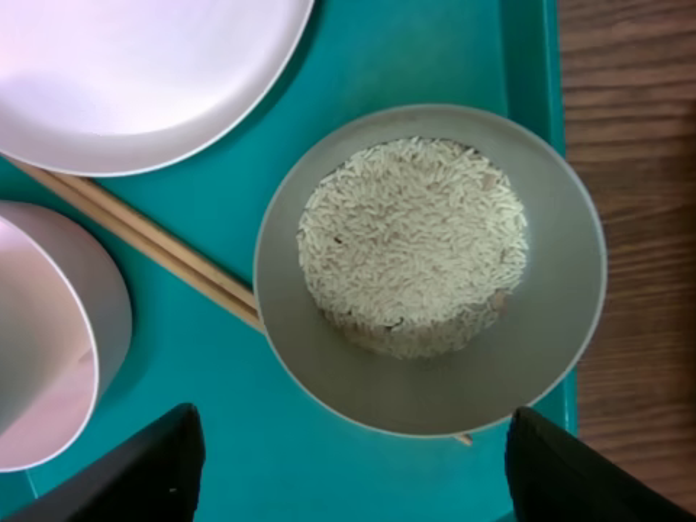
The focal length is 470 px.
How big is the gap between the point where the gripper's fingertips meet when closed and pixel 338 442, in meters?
0.151

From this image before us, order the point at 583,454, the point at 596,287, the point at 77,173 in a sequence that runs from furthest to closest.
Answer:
the point at 77,173
the point at 596,287
the point at 583,454

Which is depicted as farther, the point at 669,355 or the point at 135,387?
the point at 135,387

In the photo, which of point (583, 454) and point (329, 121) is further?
point (329, 121)

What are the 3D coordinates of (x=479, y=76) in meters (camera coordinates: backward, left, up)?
(-0.186, -0.052, 0.074)

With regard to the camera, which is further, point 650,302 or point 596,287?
point 650,302

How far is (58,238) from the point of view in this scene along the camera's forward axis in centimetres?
18.6

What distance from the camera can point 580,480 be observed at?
65mm

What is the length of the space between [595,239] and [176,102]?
0.169m

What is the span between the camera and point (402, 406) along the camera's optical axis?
0.185 meters

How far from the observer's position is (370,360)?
20.1 cm

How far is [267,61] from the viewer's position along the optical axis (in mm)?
179

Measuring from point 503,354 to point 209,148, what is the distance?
0.150 metres

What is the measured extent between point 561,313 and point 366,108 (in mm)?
111

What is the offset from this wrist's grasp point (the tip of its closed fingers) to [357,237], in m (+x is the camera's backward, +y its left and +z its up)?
(-0.091, -0.003, 0.044)

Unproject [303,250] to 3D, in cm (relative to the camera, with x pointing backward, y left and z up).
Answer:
(-18.9, 1.8, 0.4)

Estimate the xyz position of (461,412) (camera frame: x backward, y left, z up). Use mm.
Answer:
(-180, -44, -58)

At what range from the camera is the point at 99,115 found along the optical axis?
7.75 inches

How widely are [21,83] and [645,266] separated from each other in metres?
0.277

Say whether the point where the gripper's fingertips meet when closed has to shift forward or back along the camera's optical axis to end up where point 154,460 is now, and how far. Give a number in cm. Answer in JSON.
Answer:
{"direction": "back", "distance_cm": 2.1}

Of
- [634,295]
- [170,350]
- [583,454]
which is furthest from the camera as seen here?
[170,350]

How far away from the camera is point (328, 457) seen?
23.8 cm

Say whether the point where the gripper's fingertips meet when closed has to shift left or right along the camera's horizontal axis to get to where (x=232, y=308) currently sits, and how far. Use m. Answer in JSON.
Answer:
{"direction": "left", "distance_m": 0.053}

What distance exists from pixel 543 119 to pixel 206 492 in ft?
0.796

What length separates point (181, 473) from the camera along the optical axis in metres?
0.086

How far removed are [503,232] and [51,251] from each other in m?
0.173

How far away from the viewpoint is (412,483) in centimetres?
23.8
